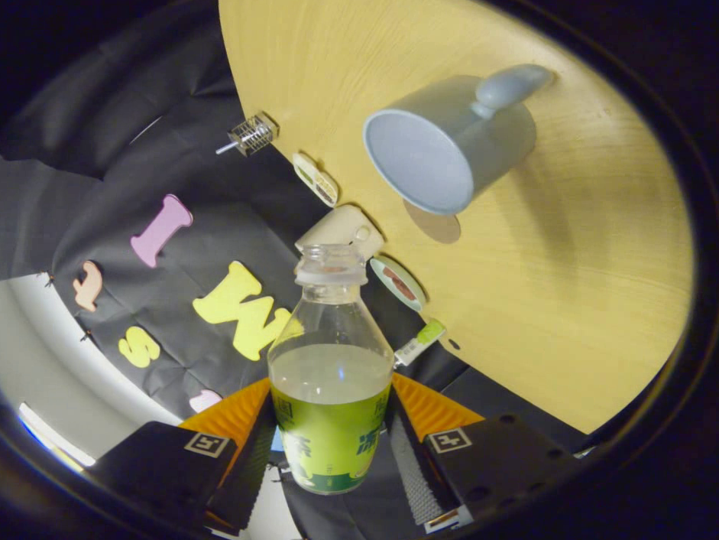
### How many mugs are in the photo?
One

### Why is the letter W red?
The W isn't red; it's yellow.

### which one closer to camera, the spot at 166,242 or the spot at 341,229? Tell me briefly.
That would be the spot at 341,229.

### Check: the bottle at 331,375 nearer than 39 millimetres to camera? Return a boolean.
False

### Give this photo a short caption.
Gripper holding a clear bottle with a green label

